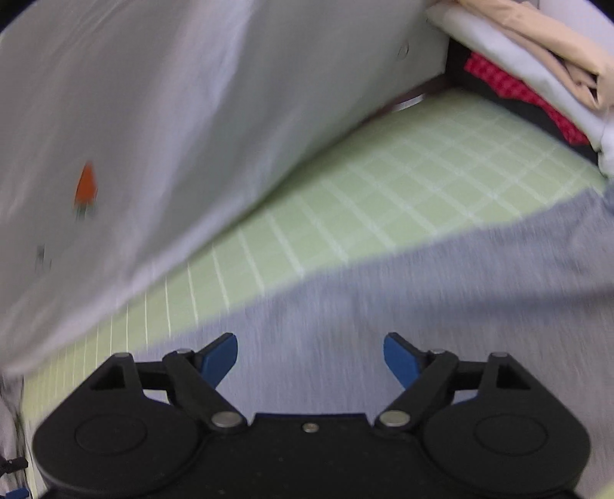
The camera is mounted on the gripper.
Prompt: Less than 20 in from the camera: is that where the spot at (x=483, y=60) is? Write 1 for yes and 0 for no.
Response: 1

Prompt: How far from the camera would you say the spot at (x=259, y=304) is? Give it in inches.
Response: About 9.4 in from the camera.

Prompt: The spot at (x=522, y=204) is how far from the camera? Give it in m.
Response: Approximately 0.196 m.

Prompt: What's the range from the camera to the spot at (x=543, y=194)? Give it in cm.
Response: The camera is 19.1 cm from the spot at (x=543, y=194).

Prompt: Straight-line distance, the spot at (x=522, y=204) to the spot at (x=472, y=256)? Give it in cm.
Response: About 7.9 cm.

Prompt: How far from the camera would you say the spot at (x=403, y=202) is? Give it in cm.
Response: I'd say 24.8 cm.

